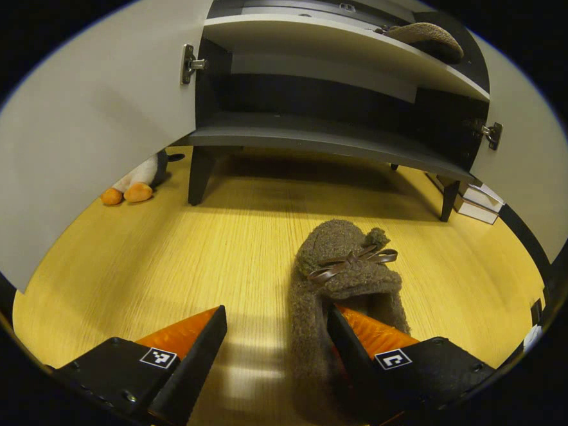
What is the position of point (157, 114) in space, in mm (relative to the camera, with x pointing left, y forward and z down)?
(116, 144, -105)

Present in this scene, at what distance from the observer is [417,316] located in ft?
0.534

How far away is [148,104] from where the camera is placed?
12.5 cm

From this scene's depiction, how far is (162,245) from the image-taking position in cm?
22.2

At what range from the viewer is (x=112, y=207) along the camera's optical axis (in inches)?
10.93

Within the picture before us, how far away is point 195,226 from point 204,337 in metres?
0.190

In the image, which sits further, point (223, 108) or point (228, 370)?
point (223, 108)

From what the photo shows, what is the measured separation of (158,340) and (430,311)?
10.28 inches

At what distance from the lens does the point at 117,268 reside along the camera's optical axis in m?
0.183

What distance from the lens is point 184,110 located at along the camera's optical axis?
18.3 centimetres

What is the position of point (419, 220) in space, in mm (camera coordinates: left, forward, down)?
(-240, 309, 12)

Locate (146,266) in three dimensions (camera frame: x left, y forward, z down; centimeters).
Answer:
(16.1, 19.3, 6.9)

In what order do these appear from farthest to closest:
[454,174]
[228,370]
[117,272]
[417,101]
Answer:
[417,101], [454,174], [117,272], [228,370]

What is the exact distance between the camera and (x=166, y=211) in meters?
0.276

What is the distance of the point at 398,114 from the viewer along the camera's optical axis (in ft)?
1.332

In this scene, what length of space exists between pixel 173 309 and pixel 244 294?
0.075 metres

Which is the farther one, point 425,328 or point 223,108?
point 223,108

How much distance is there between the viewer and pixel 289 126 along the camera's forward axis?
0.272m

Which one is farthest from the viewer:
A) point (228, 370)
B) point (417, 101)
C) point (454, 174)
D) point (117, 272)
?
point (417, 101)

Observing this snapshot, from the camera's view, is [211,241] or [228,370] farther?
[211,241]

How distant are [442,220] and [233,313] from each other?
39.1cm

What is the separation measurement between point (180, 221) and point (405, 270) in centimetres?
30.9

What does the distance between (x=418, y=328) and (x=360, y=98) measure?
0.503 meters
